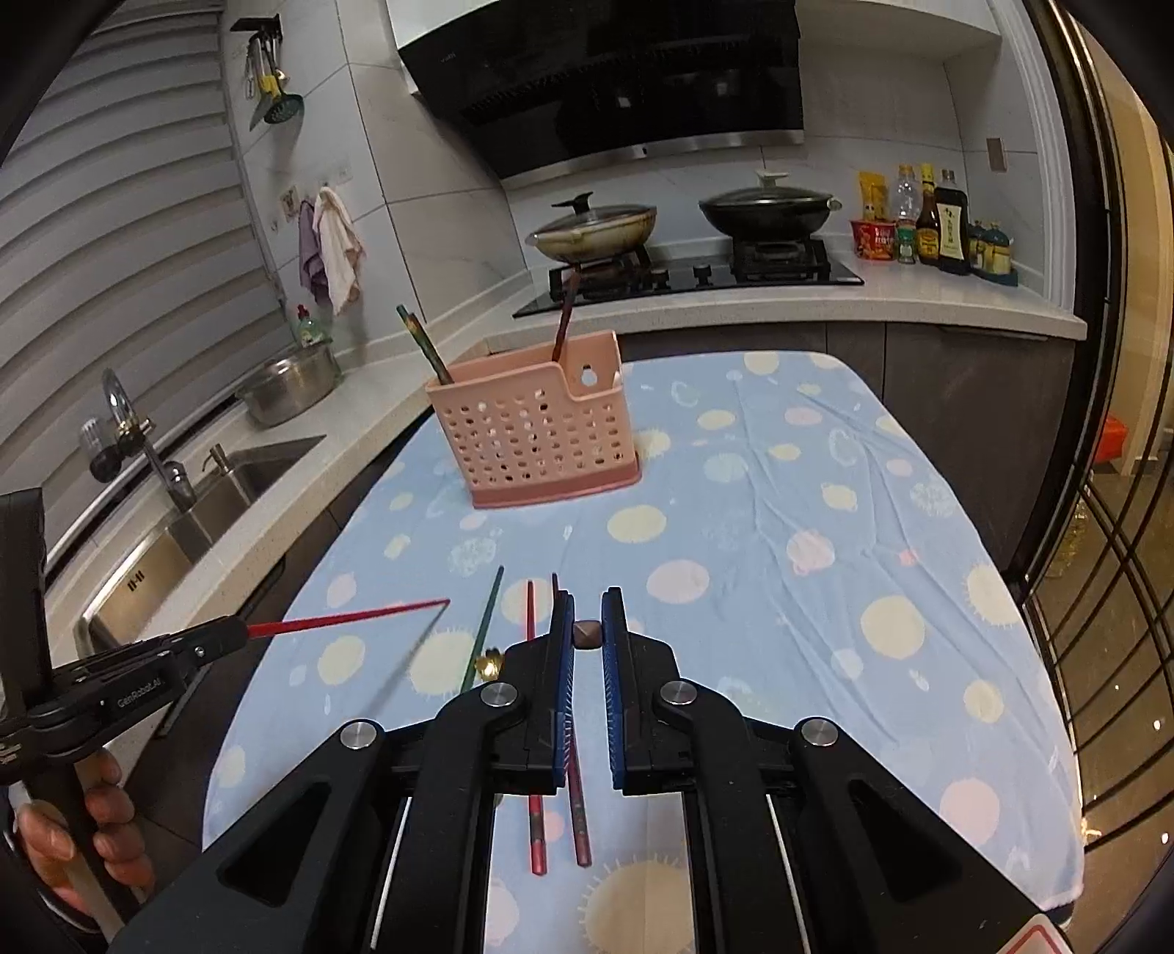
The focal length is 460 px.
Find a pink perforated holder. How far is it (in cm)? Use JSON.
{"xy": [536, 428], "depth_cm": 42.0}
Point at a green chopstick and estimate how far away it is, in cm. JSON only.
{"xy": [470, 671], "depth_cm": 31.4}
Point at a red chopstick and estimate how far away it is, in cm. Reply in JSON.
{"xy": [258, 630], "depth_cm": 19.6}
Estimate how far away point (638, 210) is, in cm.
90.9
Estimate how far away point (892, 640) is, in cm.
24.9
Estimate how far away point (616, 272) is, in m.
1.018
